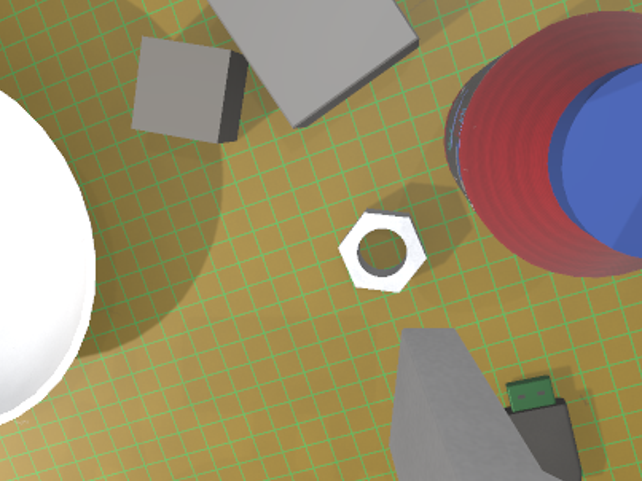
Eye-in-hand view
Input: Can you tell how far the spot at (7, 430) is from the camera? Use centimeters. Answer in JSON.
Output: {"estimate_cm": 30.6}
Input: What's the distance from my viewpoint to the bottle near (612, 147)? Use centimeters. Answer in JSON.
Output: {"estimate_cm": 12.2}
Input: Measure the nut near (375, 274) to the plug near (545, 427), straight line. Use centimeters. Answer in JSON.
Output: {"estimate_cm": 8.0}
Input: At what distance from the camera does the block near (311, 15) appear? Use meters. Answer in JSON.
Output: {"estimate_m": 0.236}
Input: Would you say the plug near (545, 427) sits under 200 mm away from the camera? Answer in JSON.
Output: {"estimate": false}
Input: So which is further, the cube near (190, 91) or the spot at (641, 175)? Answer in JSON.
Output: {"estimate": "cube near (190, 91)"}
